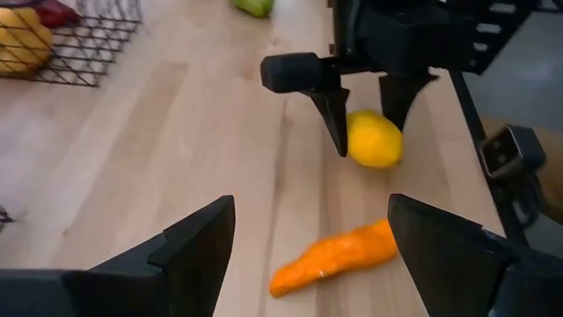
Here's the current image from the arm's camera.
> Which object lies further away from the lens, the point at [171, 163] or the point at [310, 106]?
The point at [310, 106] is deeper.
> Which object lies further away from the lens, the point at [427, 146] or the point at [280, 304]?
The point at [427, 146] is deeper.
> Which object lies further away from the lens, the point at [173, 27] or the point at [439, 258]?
The point at [173, 27] is deeper.
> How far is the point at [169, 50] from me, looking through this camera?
Its depth is about 422 millimetres.
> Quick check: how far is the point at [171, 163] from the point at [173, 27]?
They're about 267 millimetres apart.
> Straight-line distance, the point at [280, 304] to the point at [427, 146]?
That's roughly 245 millimetres.
